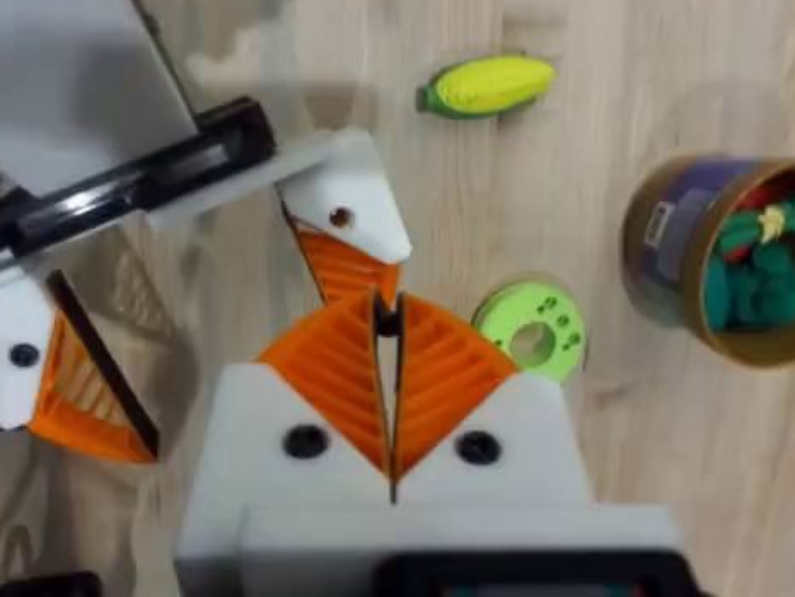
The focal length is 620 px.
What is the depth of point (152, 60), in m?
0.170
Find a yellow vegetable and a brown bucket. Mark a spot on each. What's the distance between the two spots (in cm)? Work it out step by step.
Yellow vegetable: pixel (488, 86), depth ≈ 39.4 cm
Brown bucket: pixel (676, 214), depth ≈ 42.1 cm
Difference across the image ≈ 15.3 cm
Depth difference = 42.1 - 39.4 = 2.7 cm
Total distance = √(difference across the image² + depth difference²) = √(15.3² + 2.7²) = 15.5 cm
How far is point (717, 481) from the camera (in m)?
0.575
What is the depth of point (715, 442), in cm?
56.1
